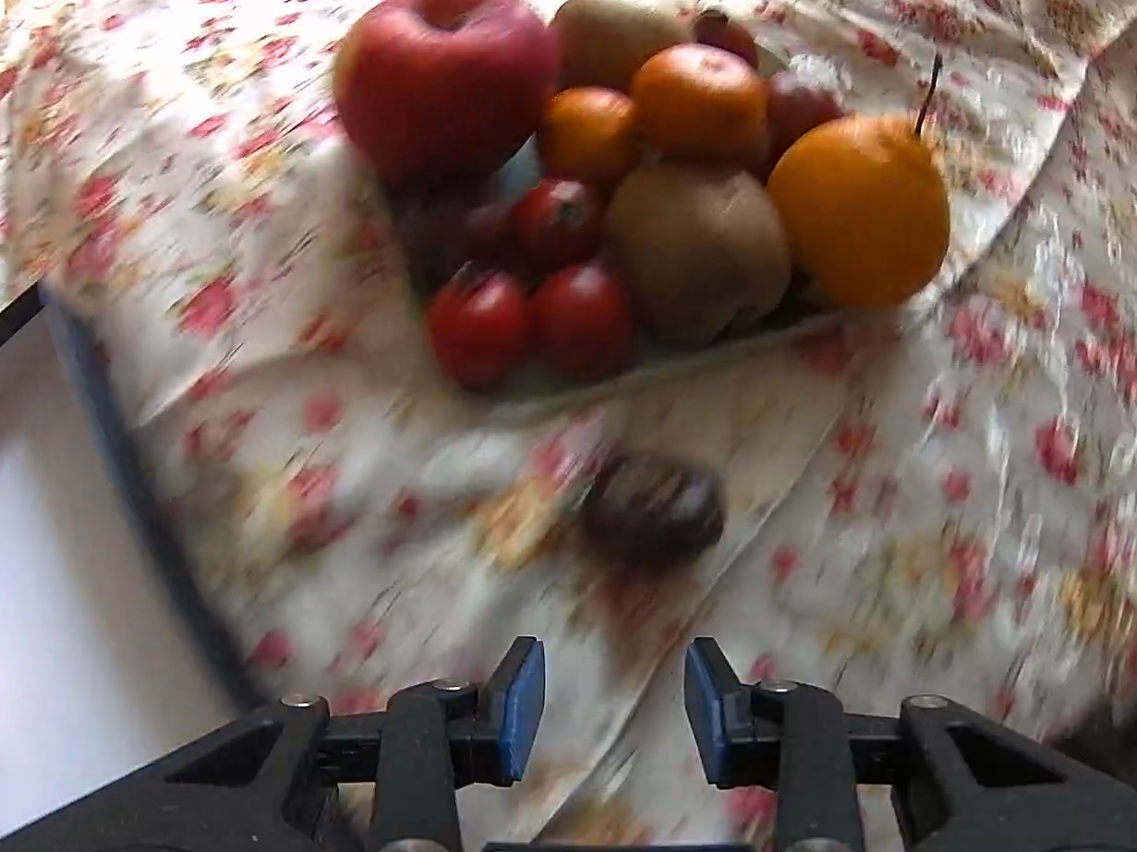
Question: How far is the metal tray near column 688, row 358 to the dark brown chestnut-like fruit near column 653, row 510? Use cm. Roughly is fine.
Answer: approx. 6 cm

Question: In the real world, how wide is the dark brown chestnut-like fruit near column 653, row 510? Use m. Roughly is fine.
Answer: approx. 0.04 m

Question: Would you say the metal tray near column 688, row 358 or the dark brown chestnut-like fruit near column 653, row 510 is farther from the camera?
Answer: the metal tray

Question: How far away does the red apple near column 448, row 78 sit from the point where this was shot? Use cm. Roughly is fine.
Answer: approx. 16 cm

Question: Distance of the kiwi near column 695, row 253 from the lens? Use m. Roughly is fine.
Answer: approx. 0.19 m

